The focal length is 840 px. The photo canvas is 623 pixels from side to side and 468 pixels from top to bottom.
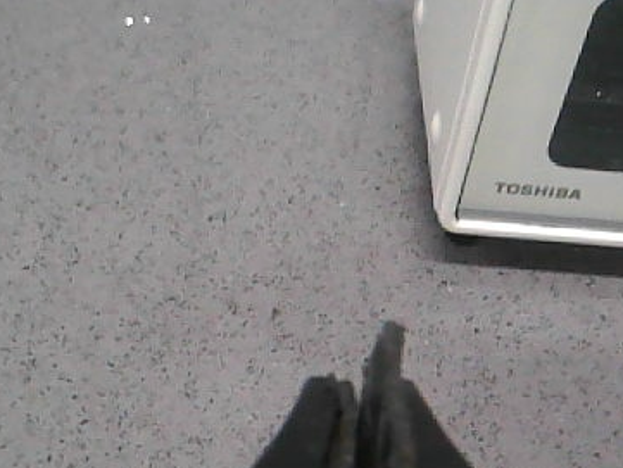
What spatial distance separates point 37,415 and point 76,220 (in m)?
0.114

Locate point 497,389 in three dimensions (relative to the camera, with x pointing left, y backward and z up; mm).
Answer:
(-81, -363, -68)

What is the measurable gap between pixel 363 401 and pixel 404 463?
35mm

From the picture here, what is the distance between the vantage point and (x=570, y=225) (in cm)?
38.7

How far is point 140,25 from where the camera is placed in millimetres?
568

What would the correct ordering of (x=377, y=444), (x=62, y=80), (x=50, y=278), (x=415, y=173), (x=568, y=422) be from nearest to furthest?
(x=377, y=444) < (x=568, y=422) < (x=50, y=278) < (x=415, y=173) < (x=62, y=80)

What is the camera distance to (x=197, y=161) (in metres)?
0.465

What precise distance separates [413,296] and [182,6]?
0.299 metres

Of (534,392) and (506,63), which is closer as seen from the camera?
(506,63)

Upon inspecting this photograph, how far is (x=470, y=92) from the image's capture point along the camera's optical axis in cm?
34.9

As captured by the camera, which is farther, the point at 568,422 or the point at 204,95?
the point at 204,95

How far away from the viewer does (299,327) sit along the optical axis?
382 millimetres

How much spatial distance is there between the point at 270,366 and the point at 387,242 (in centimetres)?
10.0

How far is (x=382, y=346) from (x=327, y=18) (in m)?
0.492

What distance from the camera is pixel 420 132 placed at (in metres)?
0.504

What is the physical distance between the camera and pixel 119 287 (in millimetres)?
391

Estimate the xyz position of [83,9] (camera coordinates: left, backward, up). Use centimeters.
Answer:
(15.0, -57.6, 14.8)

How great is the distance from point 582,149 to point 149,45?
298mm

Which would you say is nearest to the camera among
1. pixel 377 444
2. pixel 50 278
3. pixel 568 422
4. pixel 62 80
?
pixel 377 444

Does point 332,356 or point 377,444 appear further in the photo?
point 332,356

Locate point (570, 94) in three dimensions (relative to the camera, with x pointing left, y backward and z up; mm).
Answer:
(-108, -348, 58)

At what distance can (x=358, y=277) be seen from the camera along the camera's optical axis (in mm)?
408

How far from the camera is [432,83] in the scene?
436mm
